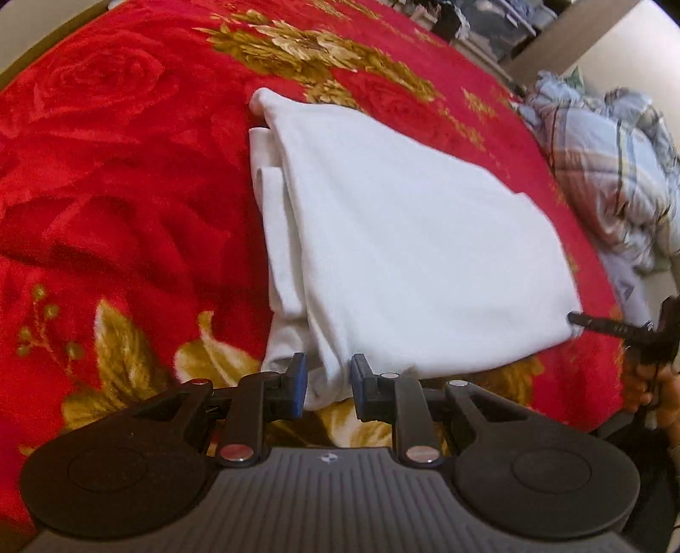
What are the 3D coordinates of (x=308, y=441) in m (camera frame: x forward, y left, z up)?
(0.179, 0.014, -0.097)

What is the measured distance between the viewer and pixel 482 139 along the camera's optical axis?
0.589 meters

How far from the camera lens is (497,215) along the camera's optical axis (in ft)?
1.179

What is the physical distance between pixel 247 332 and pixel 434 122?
0.484 m

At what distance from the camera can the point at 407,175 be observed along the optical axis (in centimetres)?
28.7

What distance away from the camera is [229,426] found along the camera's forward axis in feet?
0.229

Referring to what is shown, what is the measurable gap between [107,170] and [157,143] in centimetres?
4.8

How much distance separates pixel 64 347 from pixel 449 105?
0.756 metres

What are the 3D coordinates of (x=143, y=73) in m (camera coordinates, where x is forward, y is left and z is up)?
(0.225, 0.192, 0.214)

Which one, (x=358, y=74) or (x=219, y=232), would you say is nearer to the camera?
(x=219, y=232)

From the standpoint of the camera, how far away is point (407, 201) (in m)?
0.266

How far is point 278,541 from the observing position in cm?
3.7

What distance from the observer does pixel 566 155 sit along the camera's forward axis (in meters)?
0.870

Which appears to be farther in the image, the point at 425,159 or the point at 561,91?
the point at 561,91

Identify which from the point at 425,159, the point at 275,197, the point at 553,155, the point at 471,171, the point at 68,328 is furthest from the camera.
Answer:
the point at 553,155

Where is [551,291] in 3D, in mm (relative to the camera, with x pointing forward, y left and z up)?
(355, -298, -10)

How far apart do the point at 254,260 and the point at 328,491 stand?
172mm

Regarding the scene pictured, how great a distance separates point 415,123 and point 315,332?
41.2 cm

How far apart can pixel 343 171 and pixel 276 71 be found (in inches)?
8.52

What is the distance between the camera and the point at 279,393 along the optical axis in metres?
0.096

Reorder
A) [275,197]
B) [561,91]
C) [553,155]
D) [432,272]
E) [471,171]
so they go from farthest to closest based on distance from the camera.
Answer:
[561,91]
[553,155]
[471,171]
[432,272]
[275,197]

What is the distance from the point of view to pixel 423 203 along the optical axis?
0.279 metres

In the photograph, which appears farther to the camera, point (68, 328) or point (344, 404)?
point (344, 404)
